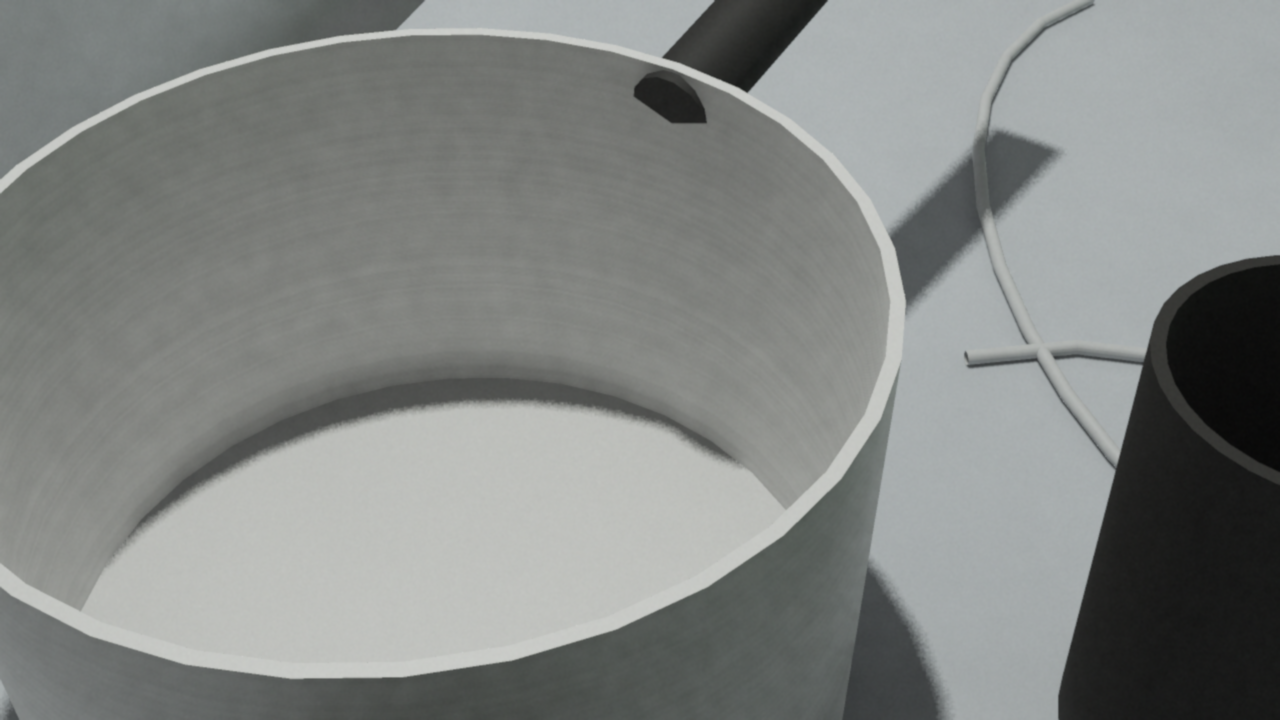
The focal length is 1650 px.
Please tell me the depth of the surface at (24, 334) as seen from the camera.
37.5 cm
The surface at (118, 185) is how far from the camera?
39.0 cm
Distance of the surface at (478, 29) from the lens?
40.8 cm
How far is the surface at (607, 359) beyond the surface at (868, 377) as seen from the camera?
10.9 cm
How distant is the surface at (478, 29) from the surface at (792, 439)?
12.9 cm
